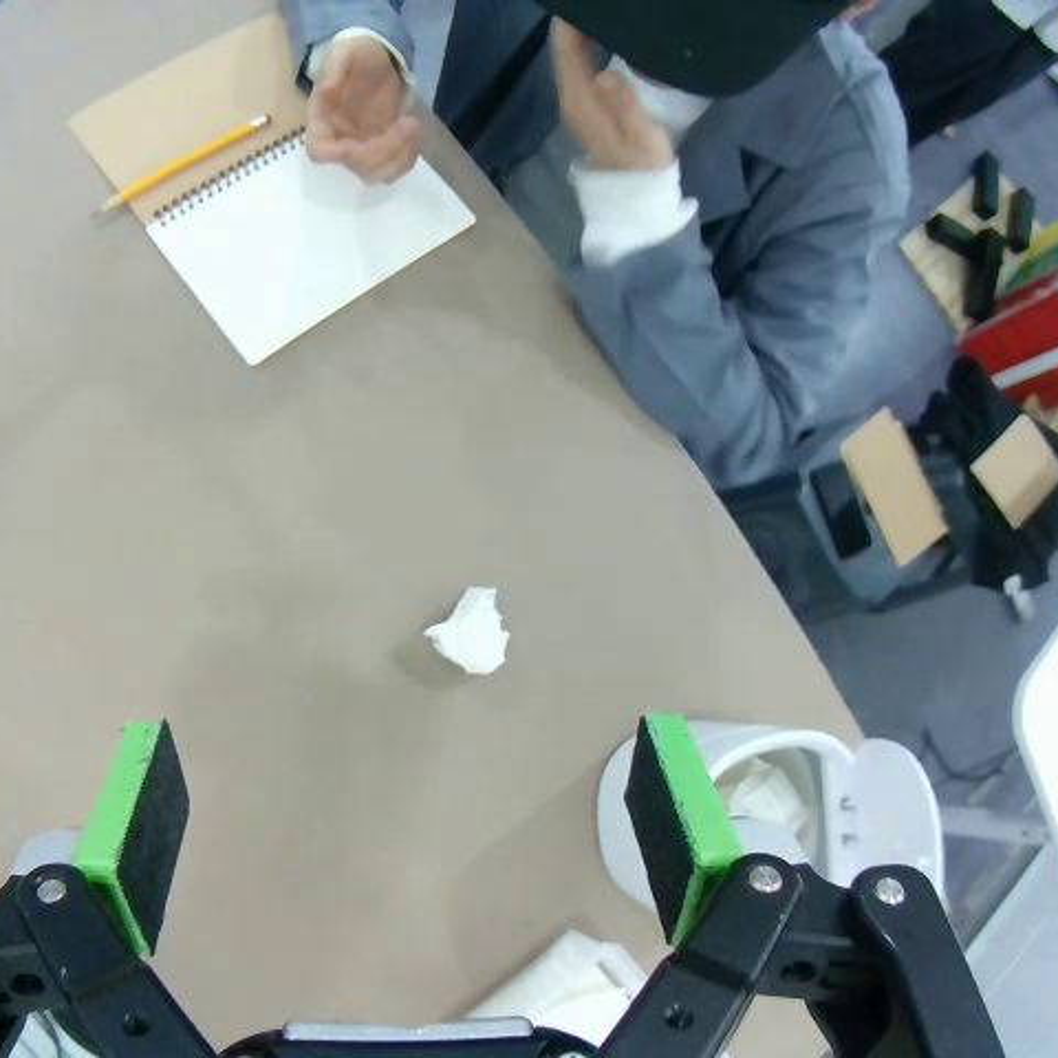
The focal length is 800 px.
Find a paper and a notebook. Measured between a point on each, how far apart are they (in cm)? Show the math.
Paper: pixel (472, 638), depth ≈ 50.5 cm
Notebook: pixel (272, 236), depth ≈ 54.6 cm
Difference across the image ≈ 32.1 cm
Depth difference = 54.6 - 50.5 = 4.1 cm
Total distance = √(difference across the image² + depth difference²) = √(32.1² + 4.1²) = 32.4 cm
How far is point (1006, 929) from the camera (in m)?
1.531
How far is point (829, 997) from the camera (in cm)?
8.8
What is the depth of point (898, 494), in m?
1.211
